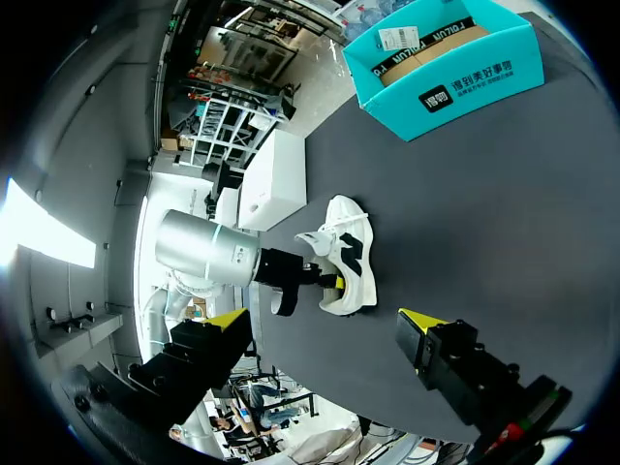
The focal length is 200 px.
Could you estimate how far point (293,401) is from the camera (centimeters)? 152.9 centimeters
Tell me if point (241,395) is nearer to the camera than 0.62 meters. nope
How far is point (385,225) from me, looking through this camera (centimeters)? 44.2 centimeters
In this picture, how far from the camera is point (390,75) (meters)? 0.428 meters
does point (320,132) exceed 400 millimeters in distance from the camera yep
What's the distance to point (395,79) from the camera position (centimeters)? 41.7 centimeters
